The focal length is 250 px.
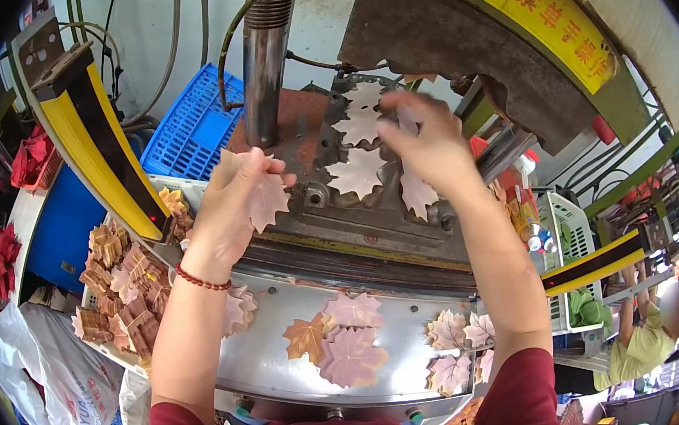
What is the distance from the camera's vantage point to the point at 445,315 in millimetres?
414

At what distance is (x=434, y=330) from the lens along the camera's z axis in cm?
39.6

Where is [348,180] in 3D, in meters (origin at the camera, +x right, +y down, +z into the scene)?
(0.010, -0.038, 0.304)

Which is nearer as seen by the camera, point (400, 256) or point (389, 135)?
point (389, 135)

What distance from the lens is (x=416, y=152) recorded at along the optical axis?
0.230m

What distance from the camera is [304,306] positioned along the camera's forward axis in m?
0.385

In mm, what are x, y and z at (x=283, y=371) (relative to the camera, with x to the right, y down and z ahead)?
(-89, 243, 326)

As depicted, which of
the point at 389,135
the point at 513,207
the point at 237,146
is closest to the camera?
the point at 389,135

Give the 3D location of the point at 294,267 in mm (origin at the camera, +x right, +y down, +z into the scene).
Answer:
(-66, 81, 363)

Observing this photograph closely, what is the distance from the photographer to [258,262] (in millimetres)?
356

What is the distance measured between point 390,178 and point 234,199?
0.177 metres

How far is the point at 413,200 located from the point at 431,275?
0.158 meters

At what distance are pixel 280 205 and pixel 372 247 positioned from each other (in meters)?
0.142

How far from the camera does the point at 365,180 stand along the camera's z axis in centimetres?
30.2

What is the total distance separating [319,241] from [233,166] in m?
0.155

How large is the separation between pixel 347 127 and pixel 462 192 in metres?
0.212

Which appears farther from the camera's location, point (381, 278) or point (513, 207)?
point (513, 207)

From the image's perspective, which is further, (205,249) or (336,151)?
(336,151)

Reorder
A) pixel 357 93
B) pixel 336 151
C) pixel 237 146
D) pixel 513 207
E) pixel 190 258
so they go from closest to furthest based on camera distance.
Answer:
1. pixel 190 258
2. pixel 336 151
3. pixel 237 146
4. pixel 357 93
5. pixel 513 207

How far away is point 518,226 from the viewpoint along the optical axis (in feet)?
1.532

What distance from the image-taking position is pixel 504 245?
205 mm

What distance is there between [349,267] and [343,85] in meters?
0.312

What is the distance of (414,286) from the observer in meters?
0.394
